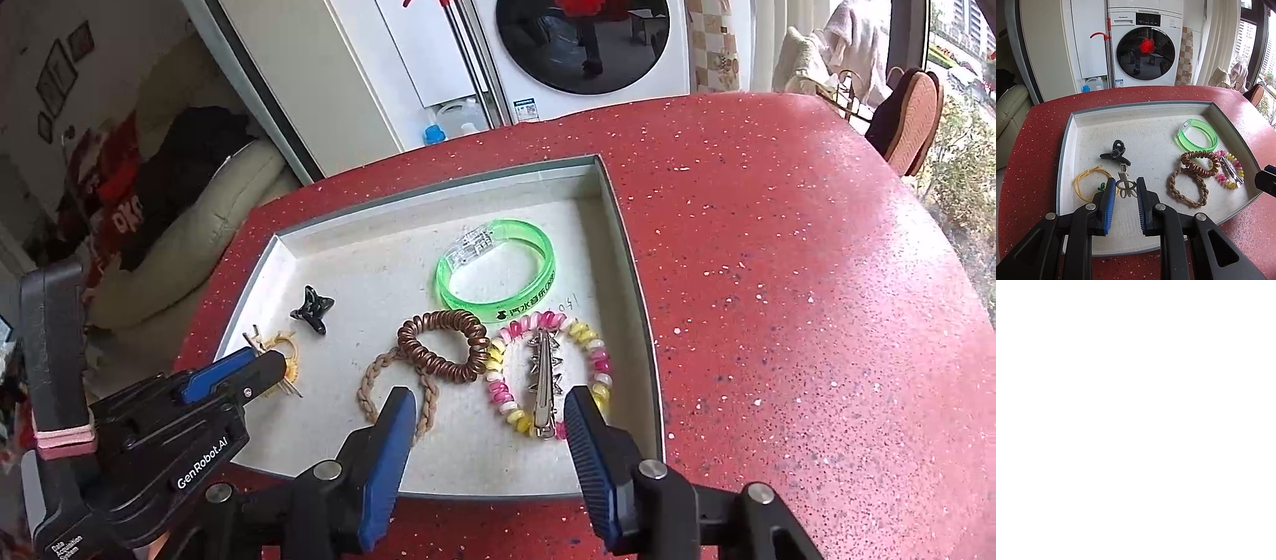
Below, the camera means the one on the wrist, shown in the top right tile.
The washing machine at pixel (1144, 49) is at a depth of 90.2 centimetres.
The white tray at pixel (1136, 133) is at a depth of 22.4 centimetres.
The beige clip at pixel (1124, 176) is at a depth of 12.9 centimetres.
